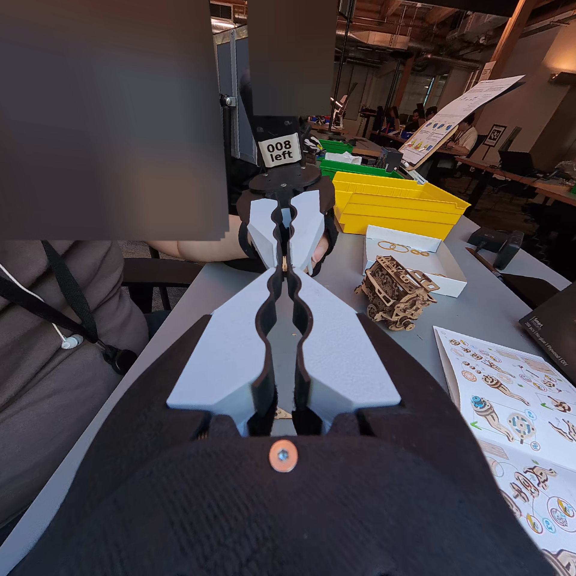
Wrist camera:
camera-to-pixel column 361, row 185 distance - 71.5 centimeters
pixel column 517, row 469 z-depth - 20.9 centimeters
range to pixel column 334, row 127 - 408.8 centimeters
pixel column 419, row 301 camera depth - 29.7 centimeters
pixel column 430, row 353 depth value - 31.4 centimeters
d(pixel column 517, row 469, pixel column 361, row 185) - 68.3 centimeters
